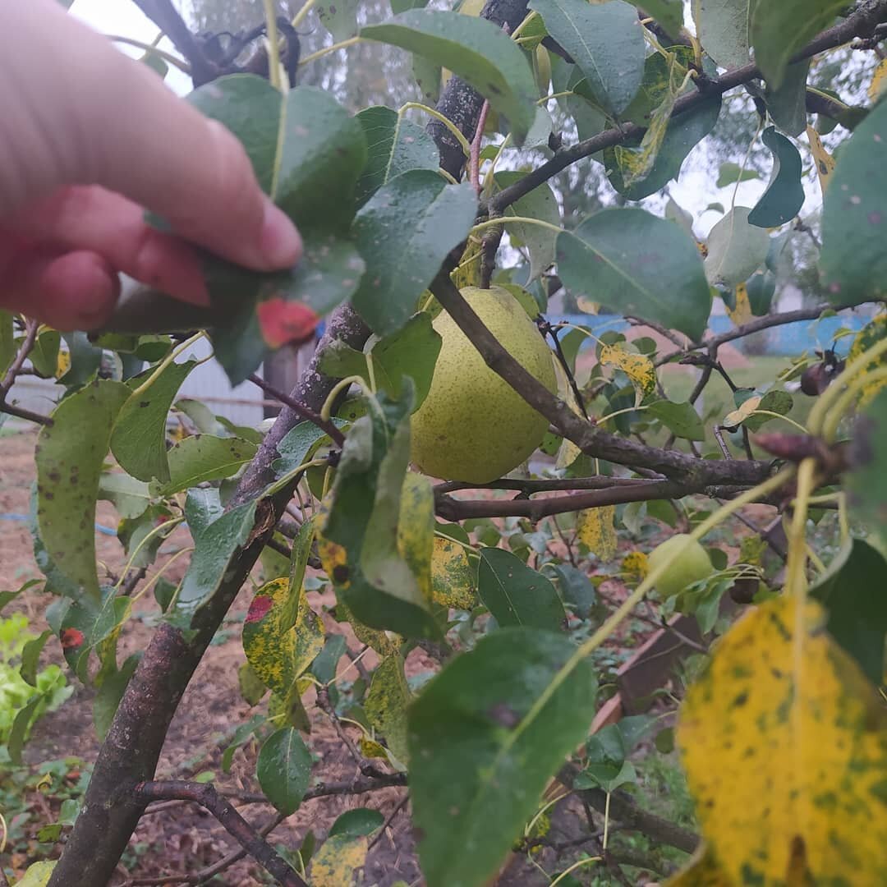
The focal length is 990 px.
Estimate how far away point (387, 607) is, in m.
0.302
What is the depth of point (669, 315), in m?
0.342
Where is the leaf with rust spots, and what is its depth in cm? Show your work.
Pixel: (75, 480)
Edge pixels: (65, 590), (88, 385)
Apparent size = √((88 − 65)² + (590 − 385)²) = 206 px
Physical size ≈ 8.0 cm
Distance from the camera = focal length × physical size ÷ apparent size = 990 × 8.0 ÷ 206 = 38.4 cm
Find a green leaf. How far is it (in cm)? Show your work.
Pixel: (375, 524)
Edge pixels: (369, 398), (379, 627)
Apparent size = √((379 − 369)² + (627 − 398)²) = 229 px
Physical size ≈ 7.1 cm
Distance from the camera = focal length × physical size ÷ apparent size = 990 × 7.1 ÷ 229 = 30.7 cm
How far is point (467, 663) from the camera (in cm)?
28.3
